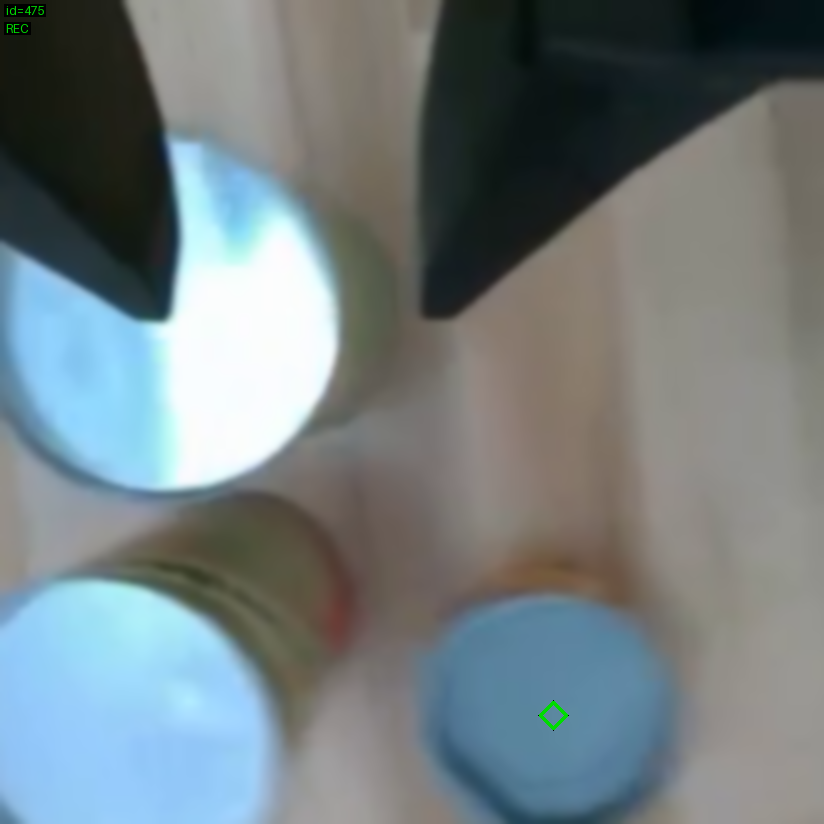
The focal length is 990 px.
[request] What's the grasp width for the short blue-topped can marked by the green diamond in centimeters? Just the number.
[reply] 6.3
